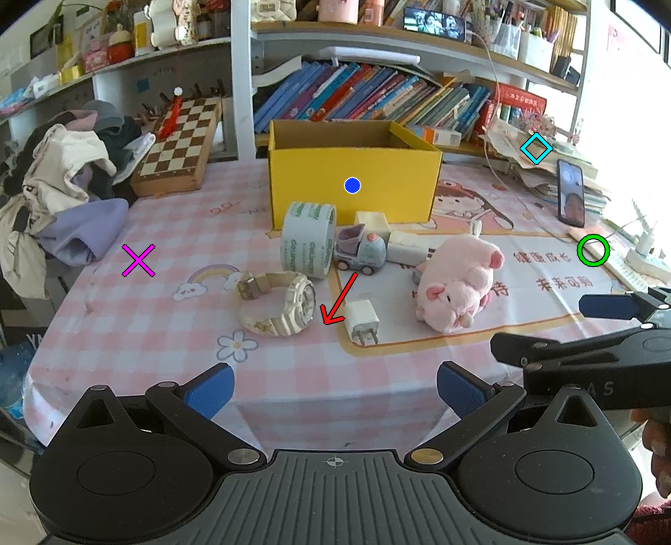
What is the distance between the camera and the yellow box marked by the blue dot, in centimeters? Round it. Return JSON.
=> {"answer_cm": 40}
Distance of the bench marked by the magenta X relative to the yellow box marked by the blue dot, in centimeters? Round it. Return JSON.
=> {"answer_cm": 31}
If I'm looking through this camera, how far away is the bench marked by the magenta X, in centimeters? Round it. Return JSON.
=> {"answer_cm": 37}
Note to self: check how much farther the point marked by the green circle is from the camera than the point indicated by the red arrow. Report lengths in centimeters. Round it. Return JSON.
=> {"answer_cm": 14}
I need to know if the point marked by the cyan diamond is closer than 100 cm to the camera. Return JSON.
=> {"answer": true}
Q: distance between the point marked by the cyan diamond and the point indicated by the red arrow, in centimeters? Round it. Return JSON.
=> {"answer_cm": 66}
